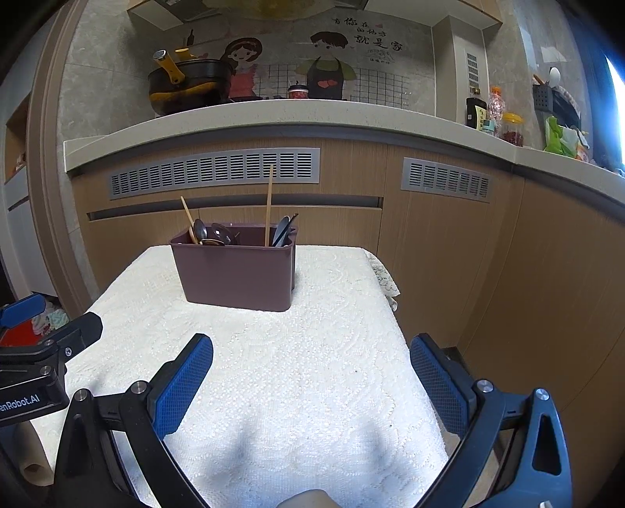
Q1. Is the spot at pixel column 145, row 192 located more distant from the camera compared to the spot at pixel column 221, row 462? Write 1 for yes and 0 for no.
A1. 1

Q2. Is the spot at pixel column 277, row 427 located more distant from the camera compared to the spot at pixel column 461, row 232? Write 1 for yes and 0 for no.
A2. 0

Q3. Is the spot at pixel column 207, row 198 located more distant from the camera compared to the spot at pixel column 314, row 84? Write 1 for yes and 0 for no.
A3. 0

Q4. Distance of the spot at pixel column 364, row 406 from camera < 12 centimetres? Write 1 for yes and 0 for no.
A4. 0

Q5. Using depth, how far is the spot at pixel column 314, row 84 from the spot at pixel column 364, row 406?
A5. 112.5 centimetres

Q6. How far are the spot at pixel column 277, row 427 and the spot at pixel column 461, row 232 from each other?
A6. 63.2 centimetres

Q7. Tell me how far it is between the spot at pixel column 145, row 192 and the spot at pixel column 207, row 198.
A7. 18.7 centimetres

